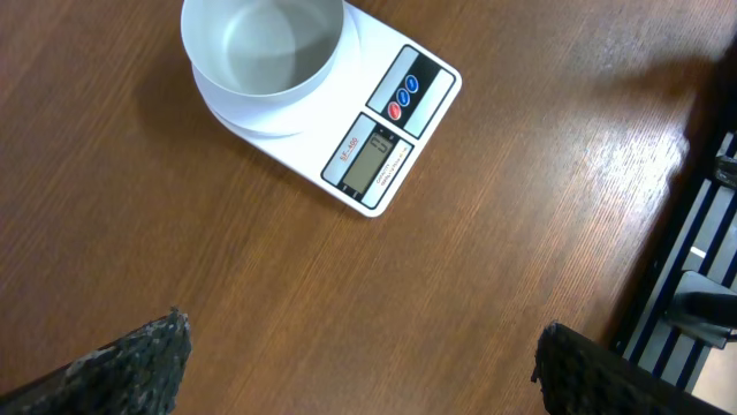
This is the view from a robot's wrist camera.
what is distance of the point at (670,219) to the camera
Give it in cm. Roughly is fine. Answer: about 33 cm
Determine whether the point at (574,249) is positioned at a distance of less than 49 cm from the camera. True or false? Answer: true
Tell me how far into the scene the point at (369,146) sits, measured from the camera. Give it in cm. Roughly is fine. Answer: about 32 cm
